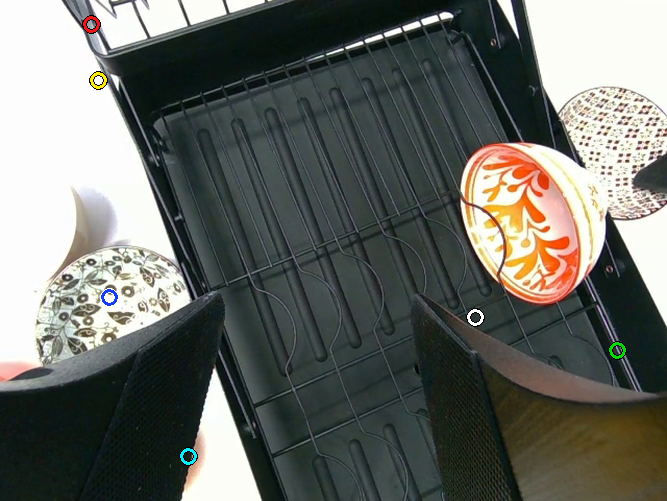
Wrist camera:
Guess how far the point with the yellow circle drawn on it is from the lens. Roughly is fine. 38cm.
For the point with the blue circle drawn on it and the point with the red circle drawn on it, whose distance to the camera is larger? The point with the blue circle drawn on it.
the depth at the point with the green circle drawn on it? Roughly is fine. 32cm.
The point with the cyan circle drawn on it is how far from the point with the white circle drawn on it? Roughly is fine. 28cm.
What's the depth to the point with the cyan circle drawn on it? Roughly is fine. 12cm.
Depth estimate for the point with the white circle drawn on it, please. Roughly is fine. 34cm.
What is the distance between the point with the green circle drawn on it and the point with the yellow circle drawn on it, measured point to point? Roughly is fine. 51cm.
